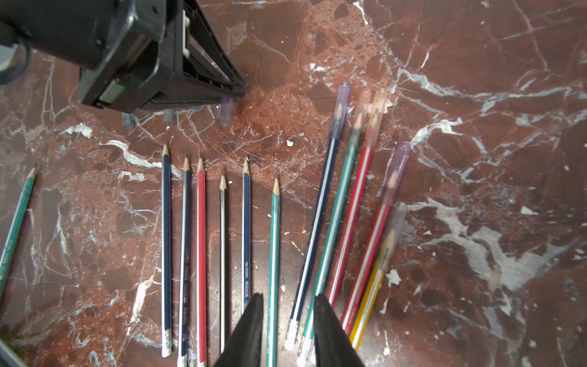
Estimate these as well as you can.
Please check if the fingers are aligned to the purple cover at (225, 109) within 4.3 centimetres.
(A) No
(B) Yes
(A) No
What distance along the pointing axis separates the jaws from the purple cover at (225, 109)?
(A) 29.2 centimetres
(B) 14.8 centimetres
(B) 14.8 centimetres
